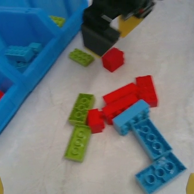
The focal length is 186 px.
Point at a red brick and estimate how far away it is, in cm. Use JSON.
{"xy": [113, 59], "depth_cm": 38.6}
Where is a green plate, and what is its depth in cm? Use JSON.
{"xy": [82, 56], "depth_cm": 44.3}
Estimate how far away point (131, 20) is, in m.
0.36
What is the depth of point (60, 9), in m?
0.55
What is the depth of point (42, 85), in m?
0.43
